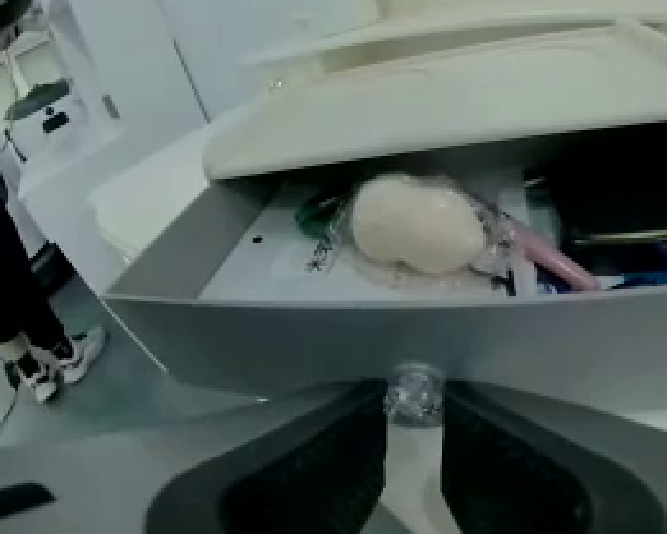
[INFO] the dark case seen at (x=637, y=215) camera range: 5 inches
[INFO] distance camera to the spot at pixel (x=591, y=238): 5 inches
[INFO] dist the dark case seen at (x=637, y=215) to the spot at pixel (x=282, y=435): 5 inches
